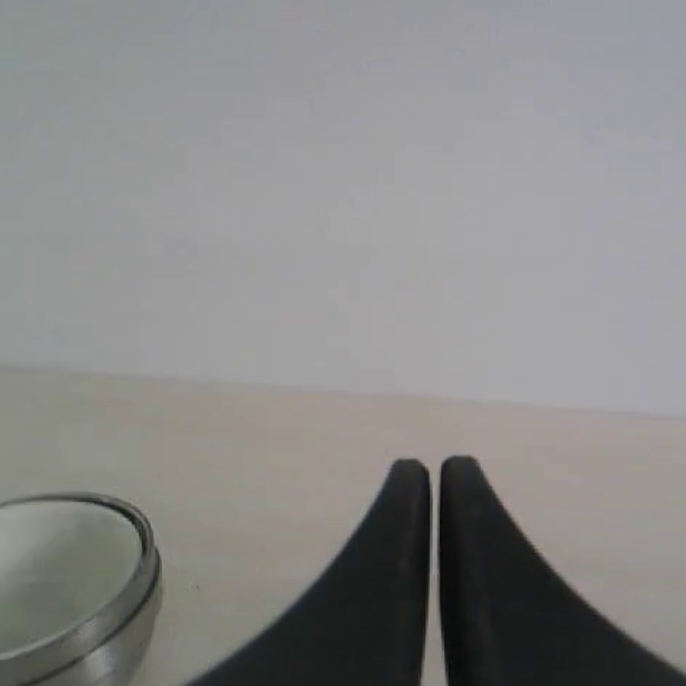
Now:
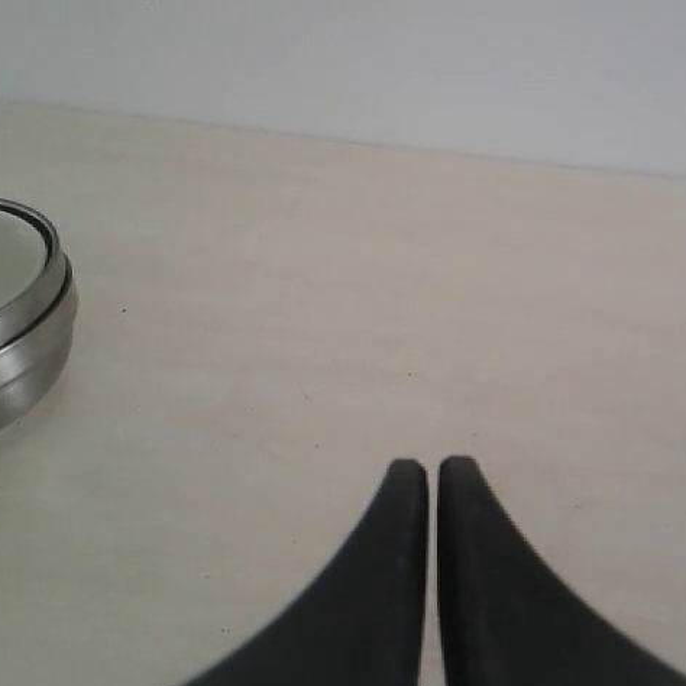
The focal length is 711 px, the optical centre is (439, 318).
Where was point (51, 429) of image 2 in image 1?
out of view
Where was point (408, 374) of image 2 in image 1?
hidden
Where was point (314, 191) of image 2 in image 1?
[372, 454]
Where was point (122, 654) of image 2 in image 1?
out of view
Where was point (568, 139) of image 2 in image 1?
[605, 392]
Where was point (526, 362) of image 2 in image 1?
hidden
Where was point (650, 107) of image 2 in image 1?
[679, 363]
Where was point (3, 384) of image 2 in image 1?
[95, 682]
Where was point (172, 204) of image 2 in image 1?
[245, 475]
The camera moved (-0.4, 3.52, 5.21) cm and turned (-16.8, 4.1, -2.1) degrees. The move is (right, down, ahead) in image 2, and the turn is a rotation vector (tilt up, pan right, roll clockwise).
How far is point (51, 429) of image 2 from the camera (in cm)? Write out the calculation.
In image 1: out of view, so can't triangulate
Depth ~ 35.7 cm
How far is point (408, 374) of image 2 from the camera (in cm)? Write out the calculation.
In image 1: hidden, so can't triangulate
Depth ~ 41.3 cm
